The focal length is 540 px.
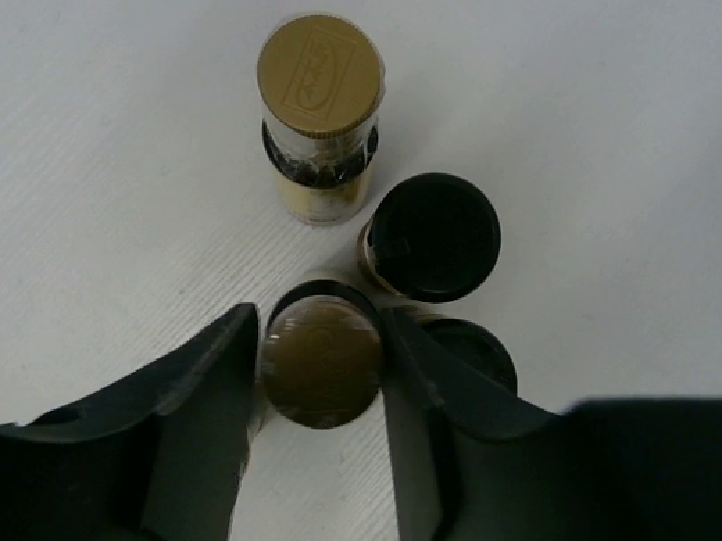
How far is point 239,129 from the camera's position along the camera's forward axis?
0.872ft

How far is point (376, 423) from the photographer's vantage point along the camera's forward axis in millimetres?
268

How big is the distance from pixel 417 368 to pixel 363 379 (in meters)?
0.02

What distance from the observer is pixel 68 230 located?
25.9cm

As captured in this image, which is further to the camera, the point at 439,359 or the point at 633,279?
the point at 633,279

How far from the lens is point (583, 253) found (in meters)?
0.28

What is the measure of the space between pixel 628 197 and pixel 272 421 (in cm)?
21.1

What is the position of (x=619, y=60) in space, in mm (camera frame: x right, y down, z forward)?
(133, -108, 280)

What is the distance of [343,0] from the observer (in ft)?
0.89

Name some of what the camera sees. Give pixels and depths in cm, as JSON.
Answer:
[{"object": "bottle", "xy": [321, 365], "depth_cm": 11.6}]

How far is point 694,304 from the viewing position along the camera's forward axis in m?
0.28

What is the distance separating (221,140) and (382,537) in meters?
0.21

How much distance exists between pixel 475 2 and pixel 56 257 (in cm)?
24.7

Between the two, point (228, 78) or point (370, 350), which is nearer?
point (370, 350)

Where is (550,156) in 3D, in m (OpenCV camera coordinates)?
(0.096, -0.058, 0.277)

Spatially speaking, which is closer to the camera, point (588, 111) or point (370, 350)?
point (370, 350)

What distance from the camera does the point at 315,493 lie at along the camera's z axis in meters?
0.27

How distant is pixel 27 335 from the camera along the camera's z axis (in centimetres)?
25.7
